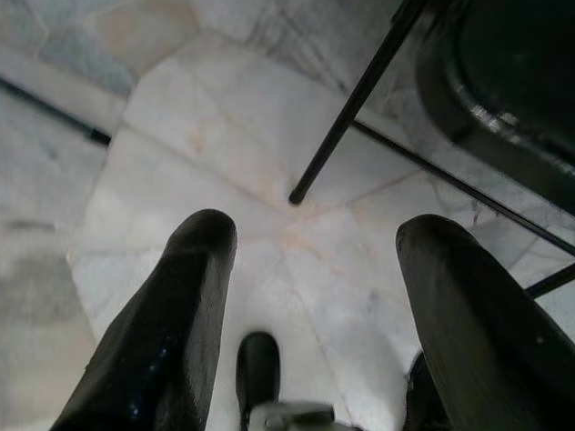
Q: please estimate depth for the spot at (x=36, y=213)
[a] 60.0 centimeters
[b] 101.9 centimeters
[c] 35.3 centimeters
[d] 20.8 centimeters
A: a
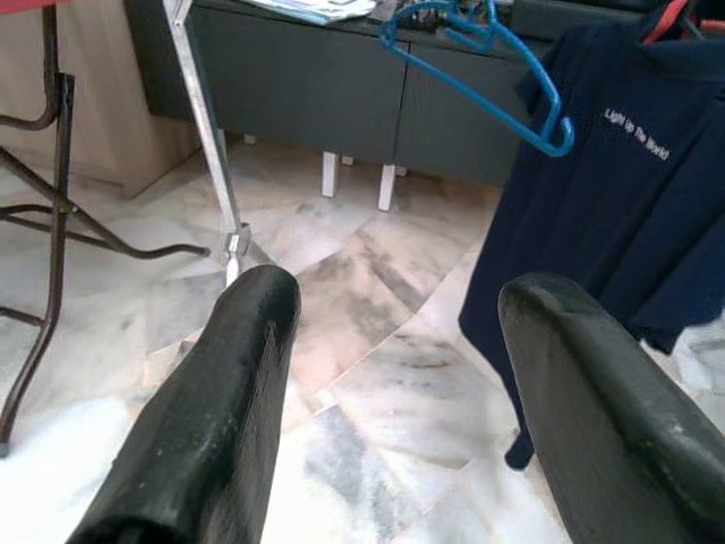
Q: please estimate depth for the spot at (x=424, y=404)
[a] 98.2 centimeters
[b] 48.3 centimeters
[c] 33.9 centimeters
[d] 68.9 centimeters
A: a
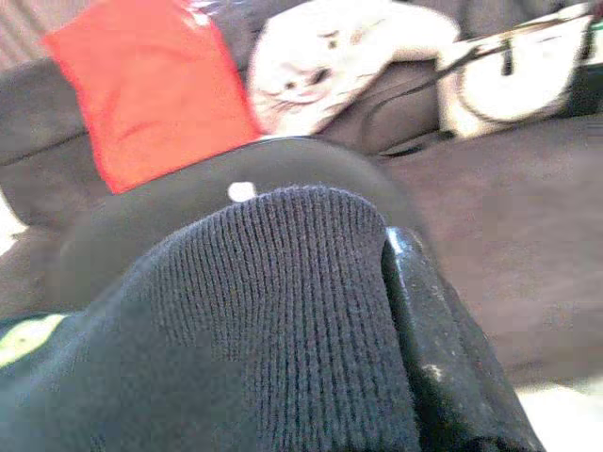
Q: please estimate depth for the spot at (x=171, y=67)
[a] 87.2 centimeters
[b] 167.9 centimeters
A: a
